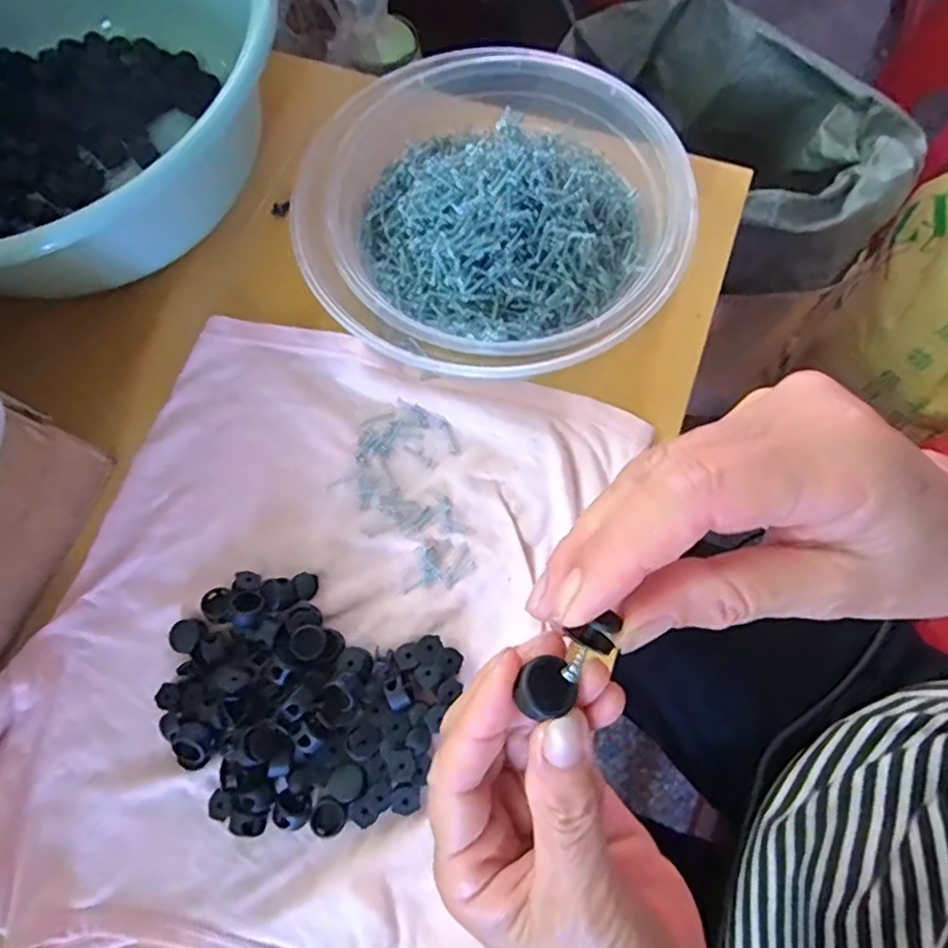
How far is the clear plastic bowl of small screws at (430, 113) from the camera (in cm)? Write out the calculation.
Edge pixels: (288, 213), (697, 213)
Physical span ≈ 24.1 cm
Apparent span = 697 − 288 = 409 px
Focal length ≈ 620 px
Depth = focal length × physical span / apparent span = 620 × 24.1 / 409 = 36.5 cm
